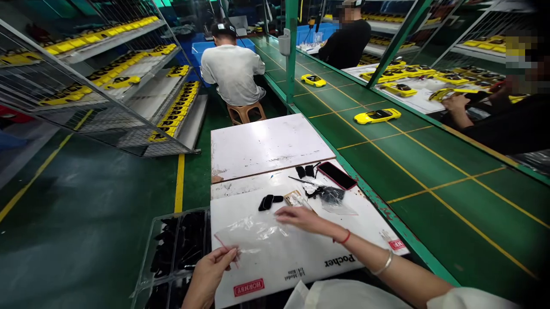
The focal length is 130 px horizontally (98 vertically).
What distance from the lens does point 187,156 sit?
5.600ft

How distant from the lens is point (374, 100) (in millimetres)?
951

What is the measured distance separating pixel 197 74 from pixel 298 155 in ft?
7.641

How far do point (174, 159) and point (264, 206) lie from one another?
1.650 m

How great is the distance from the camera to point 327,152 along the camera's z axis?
2.186ft

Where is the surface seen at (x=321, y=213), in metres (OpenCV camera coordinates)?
(0.179, 0.286, 0.486)

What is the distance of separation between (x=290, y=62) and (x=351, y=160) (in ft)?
2.448

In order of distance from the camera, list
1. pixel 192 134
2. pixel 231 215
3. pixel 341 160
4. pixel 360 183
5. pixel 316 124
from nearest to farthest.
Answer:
pixel 231 215, pixel 360 183, pixel 341 160, pixel 316 124, pixel 192 134

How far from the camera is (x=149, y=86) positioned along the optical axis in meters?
1.511

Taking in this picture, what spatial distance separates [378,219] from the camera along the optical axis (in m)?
0.486

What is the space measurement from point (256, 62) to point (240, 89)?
1.028 feet

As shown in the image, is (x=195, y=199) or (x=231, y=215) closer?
(x=231, y=215)

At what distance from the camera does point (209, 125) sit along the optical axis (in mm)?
1921

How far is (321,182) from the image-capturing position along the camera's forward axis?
1.740 ft

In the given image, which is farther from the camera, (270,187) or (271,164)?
(271,164)

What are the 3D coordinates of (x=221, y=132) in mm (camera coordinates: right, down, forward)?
(-310, -180, 812)

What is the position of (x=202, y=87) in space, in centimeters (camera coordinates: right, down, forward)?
(-115.7, -147.8, 220.1)

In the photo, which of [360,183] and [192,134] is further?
[192,134]

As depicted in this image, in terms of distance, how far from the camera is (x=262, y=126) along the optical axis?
2.692 feet

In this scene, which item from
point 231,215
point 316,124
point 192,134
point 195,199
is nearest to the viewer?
point 231,215

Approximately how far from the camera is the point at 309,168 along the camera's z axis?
620mm

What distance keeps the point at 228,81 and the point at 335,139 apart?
1.102 metres

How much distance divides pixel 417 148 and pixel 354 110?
44.3 cm
